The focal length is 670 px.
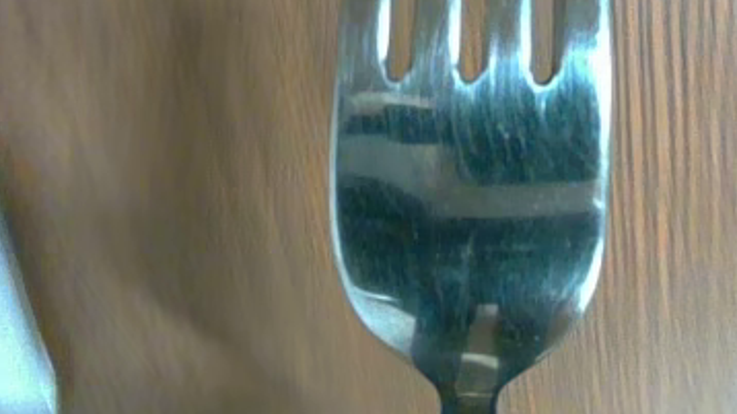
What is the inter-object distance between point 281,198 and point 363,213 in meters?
0.060

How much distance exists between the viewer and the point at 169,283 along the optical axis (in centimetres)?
15.4

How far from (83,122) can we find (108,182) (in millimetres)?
13

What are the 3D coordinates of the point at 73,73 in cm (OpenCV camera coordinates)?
(-5.6, -2.6, 13.9)

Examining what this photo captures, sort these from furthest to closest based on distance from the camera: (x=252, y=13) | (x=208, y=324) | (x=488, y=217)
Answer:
(x=208, y=324) → (x=252, y=13) → (x=488, y=217)

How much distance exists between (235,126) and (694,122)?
9.3 cm

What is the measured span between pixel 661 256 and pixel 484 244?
7.4 cm

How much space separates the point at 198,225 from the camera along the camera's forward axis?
0.485 ft

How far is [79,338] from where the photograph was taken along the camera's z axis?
161 millimetres

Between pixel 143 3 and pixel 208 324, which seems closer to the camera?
pixel 143 3

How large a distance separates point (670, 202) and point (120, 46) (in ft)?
0.377

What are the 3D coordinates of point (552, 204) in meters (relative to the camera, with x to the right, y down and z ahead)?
(0.024, 0.000, 0.084)

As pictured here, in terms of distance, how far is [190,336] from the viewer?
158mm

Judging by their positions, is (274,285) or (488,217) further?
(274,285)

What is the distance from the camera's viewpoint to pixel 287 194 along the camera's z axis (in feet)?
0.470

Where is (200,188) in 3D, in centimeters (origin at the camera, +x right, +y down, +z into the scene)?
(-3.4, -0.4, 14.5)

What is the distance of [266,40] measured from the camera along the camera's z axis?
133 mm

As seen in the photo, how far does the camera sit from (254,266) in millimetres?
150

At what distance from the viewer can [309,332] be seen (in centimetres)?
15.5

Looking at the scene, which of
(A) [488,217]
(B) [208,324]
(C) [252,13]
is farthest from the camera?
(B) [208,324]

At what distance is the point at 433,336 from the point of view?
3.43 inches

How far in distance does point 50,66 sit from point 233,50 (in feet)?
0.118
